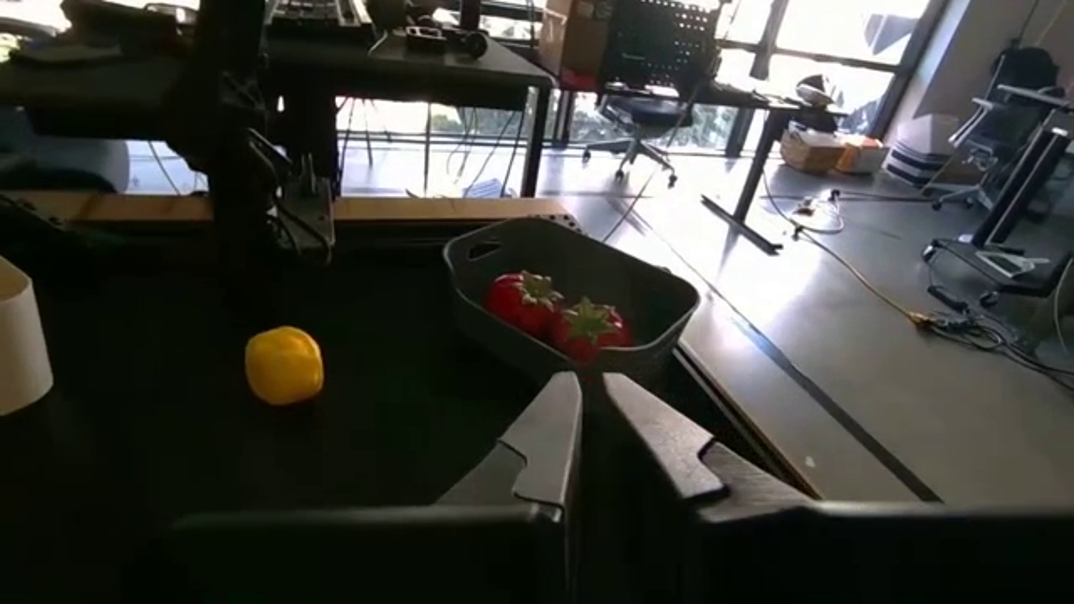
Which is closer to the camera if you compare the red tomato located at (524, 301) and the yellow lemon? Answer: yellow lemon
Tell me how wide the red tomato located at (524, 301) is. Report lengths in metres. No need to be exact. Just the number. Answer: 0.06
